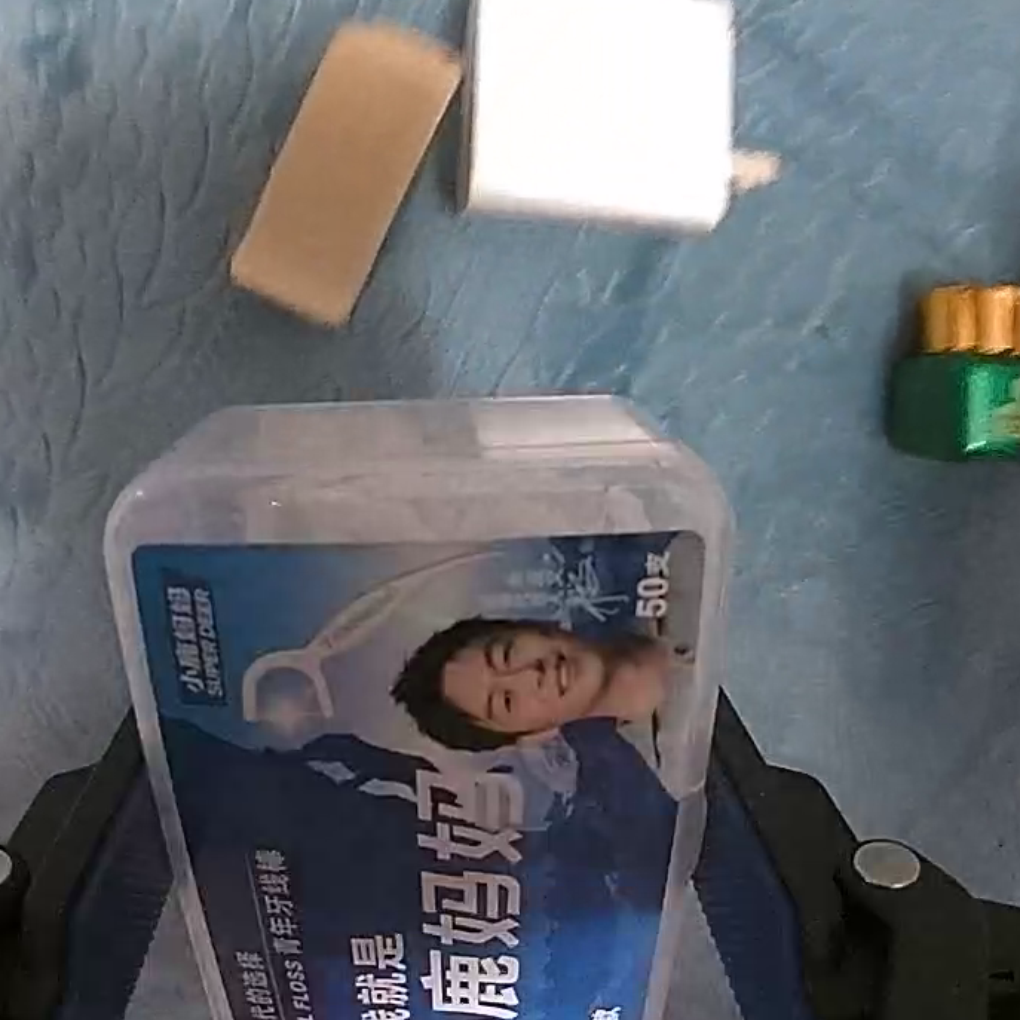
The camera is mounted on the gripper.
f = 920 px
Q1. With only rightward moves allowed in the camera's view, which of the white charger or the green battery pack should be moved to close the gap between them?
(1) the green battery pack (2) the white charger
A1. (2)

Q2. Which way should the green battery pack slide to reach the nearer side edge of the photo, right or left?
(1) right (2) left
A2. (1)

Q3. In a mirror-image copy of this photo, is the tan block located at (349, 175) to the left or right of the white charger?
(1) left (2) right
A3. (2)

Q4. If you rotated this photo by 180 degrees, would the white charger be the higher of the two, compared with the green battery pack?
(1) no (2) yes
A4. (1)

